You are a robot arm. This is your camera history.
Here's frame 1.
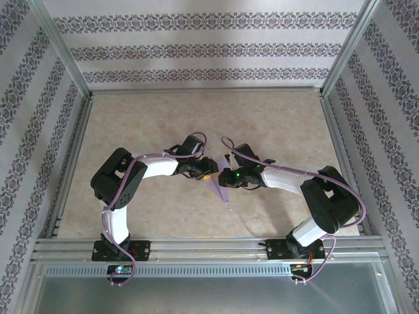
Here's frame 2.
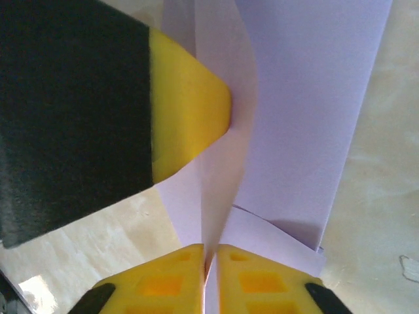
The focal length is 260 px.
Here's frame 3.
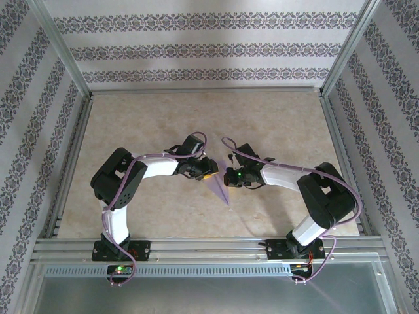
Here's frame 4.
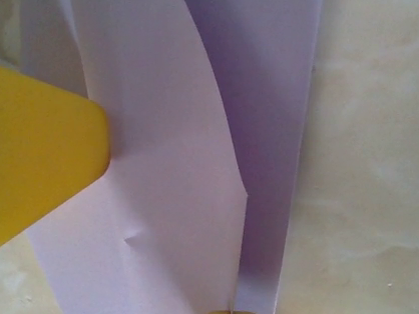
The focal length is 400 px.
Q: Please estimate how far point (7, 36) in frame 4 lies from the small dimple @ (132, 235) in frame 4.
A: Looks like 77 millimetres.
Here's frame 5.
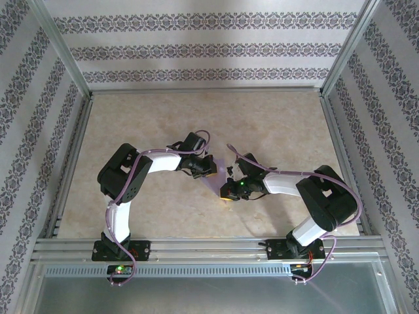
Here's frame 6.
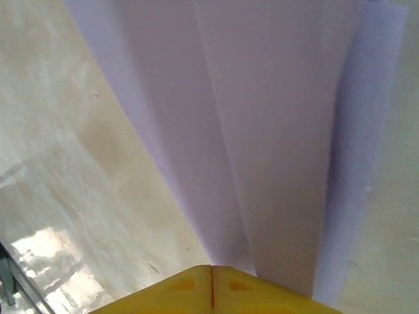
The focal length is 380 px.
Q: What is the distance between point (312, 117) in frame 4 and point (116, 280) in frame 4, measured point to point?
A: Estimated: 74 millimetres.
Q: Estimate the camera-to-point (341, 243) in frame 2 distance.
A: Maybe 94 millimetres.
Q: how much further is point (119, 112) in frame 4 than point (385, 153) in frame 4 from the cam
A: That's about 27 millimetres.
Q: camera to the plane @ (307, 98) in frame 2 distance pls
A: It's 93 millimetres away.
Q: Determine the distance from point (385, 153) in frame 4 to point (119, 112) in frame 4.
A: Estimated: 65 millimetres.
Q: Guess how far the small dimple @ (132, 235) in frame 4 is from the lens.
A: Somewhere near 109 millimetres.
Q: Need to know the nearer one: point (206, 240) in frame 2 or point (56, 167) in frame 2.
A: Closer: point (56, 167) in frame 2
